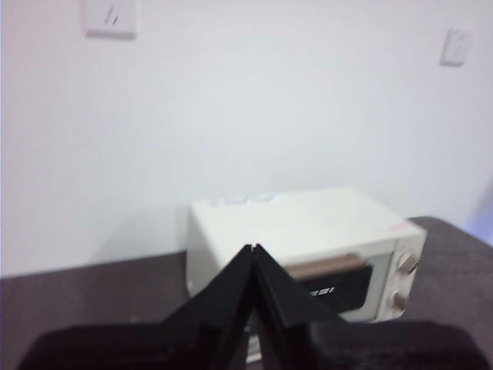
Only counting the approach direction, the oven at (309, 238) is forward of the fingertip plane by 0.37 m.
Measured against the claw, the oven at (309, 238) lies right.
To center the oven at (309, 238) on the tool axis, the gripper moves 0.09 m right and 0.19 m down.
